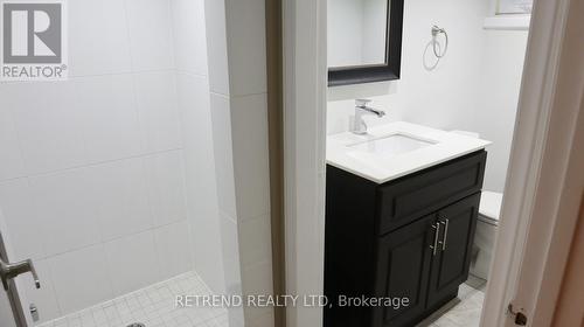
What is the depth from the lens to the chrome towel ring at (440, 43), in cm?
218.8
